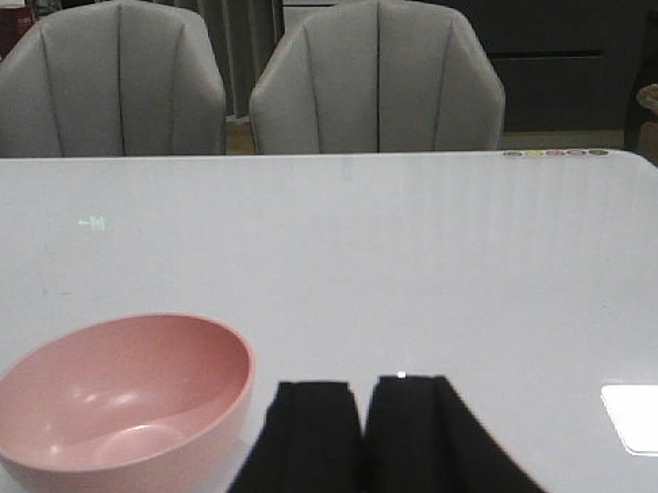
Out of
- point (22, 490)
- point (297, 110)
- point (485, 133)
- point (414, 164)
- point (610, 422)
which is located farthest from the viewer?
point (297, 110)

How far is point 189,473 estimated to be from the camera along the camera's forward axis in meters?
0.305

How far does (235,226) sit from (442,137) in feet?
2.248

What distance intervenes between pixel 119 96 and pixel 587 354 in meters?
1.177

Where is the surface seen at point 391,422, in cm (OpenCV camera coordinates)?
(1.0, 2.8, 10.4)

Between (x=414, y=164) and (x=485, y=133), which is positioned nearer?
(x=414, y=164)

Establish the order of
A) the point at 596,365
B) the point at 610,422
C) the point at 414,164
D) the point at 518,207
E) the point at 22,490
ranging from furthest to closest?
the point at 414,164 > the point at 518,207 > the point at 596,365 > the point at 610,422 > the point at 22,490

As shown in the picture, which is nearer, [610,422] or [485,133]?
[610,422]

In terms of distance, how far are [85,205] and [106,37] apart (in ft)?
2.404

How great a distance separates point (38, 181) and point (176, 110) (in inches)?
20.62

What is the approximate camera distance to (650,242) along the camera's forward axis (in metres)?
0.620

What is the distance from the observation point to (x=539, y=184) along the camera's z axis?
77.3 cm

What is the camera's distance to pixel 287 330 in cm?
50.3

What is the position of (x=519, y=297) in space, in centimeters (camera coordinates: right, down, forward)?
(15.4, 4.2, 53.4)

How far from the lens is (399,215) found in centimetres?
70.6

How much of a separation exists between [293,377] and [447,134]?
35.56 inches

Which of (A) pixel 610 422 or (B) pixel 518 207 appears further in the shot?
(B) pixel 518 207

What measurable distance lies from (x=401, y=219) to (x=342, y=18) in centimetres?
73.7

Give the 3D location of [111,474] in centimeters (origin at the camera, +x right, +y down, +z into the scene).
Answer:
(-9.6, 10.1, 29.9)

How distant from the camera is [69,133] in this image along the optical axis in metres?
1.377

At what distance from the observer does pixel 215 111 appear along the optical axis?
1262 mm

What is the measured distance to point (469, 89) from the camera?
3.977ft

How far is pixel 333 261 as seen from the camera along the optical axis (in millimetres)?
610
